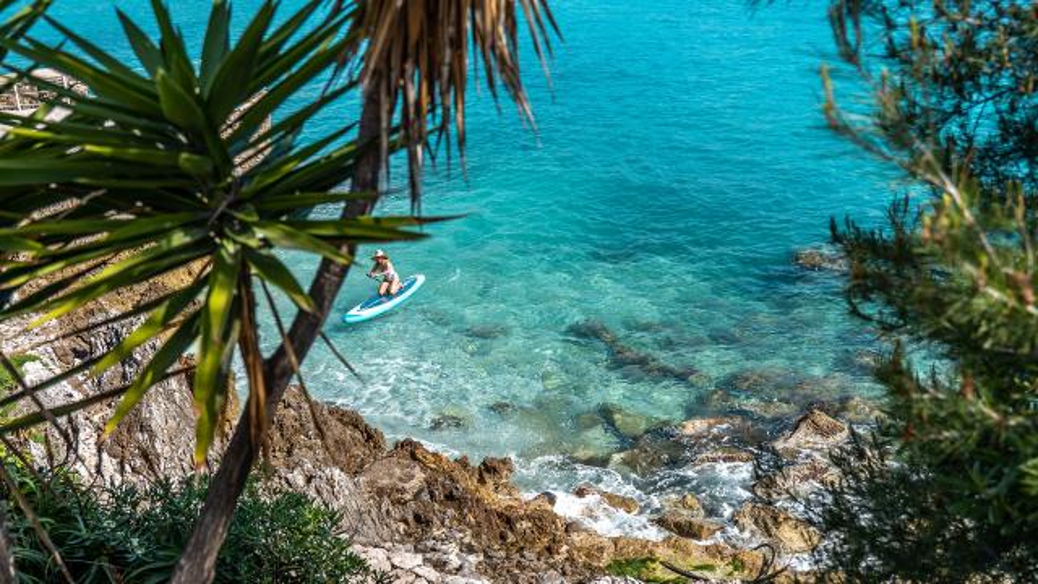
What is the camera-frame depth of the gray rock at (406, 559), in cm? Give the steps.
Opposite edges: (389, 558), (423, 563)
Actual size parallel to the image plane ≈ 34.9 cm
Apparent size = √((423 − 389)² + (563 − 558)²) = 34 px
Focal length ≈ 1040 px
Distance = focal length × actual size / apparent size = 1040 × 34.9 / 34 = 1067.5 cm
